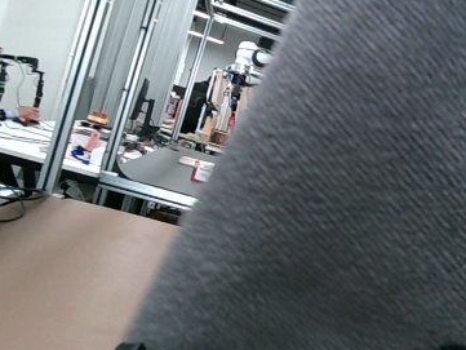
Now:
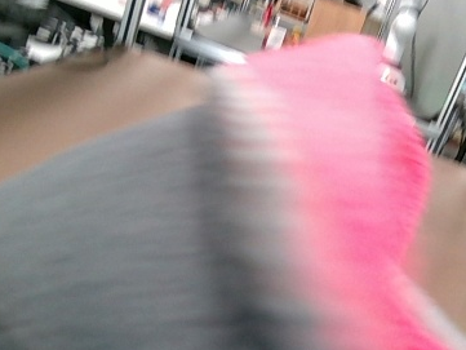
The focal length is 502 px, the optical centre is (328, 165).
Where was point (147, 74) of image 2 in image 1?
[68, 222]
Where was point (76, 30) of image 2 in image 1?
out of view
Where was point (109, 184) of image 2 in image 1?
moved
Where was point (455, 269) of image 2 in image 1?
out of view
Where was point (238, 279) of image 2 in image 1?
moved
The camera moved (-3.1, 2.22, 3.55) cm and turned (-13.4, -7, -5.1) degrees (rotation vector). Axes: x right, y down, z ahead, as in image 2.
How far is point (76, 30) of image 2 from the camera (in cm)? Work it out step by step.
In image 1: out of view, so can't triangulate
Estimated depth: about 131.2 cm
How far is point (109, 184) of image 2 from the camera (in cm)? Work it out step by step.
In image 1: it moved, so can't triangulate
Estimated depth: about 9.2 cm
